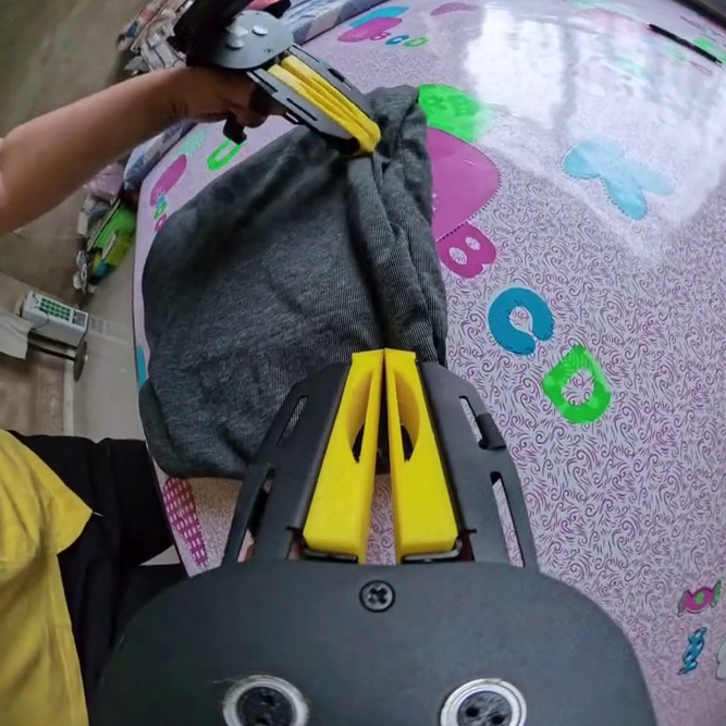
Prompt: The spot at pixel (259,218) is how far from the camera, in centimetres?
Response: 30.4 centimetres

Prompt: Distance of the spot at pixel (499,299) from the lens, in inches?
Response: 8.5 inches

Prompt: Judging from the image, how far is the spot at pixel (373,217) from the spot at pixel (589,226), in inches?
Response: 7.2 inches

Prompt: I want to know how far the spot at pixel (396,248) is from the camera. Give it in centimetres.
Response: 22.5 centimetres

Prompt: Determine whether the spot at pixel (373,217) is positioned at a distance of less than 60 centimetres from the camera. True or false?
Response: true

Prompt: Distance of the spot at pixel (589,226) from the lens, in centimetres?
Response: 19.4 centimetres

